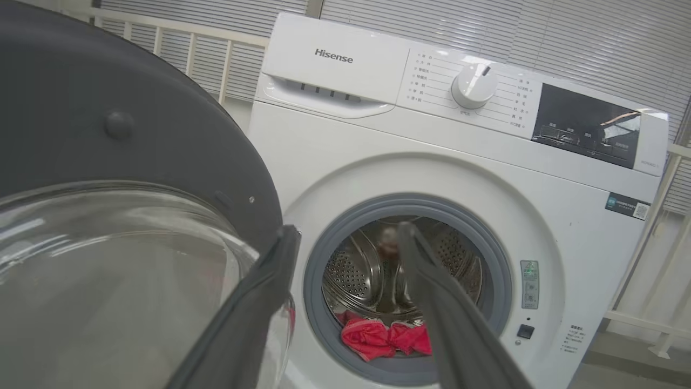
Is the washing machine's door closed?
No, the washing machine's door is open.
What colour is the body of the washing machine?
The body of the washing machine is white.
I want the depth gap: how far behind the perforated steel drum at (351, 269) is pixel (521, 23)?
7.6 inches
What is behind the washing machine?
Window blinds and a pale railing.
